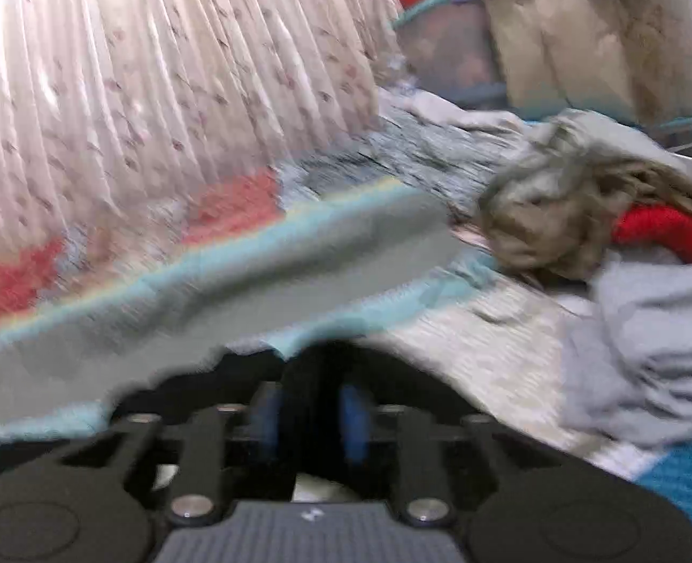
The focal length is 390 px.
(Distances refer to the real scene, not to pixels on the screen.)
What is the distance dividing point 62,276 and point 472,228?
1036 mm

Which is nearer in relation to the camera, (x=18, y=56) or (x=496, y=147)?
(x=496, y=147)

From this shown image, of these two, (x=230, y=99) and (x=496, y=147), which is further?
(x=230, y=99)

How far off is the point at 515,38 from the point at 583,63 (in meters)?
0.16

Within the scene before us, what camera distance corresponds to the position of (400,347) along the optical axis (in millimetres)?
440

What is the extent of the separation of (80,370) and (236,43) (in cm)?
112.9

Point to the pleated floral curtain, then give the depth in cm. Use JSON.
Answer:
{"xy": [105, 92], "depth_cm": 106.7}

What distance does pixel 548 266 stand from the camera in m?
0.40

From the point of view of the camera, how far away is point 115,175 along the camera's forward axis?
3.845 ft

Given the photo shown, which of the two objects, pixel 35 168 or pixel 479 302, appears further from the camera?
pixel 35 168

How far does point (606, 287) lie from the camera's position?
316mm

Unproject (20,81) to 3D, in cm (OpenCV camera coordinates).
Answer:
(-114.1, -74.3, 93.3)

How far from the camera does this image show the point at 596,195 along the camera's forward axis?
33.3 cm

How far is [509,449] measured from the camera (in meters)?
0.07

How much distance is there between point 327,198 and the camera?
2.619 feet

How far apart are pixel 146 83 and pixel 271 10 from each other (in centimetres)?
49.9

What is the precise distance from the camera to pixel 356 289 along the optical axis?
1.998 ft

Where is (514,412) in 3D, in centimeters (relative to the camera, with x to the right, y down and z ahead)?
(14.1, 10.5, 29.5)
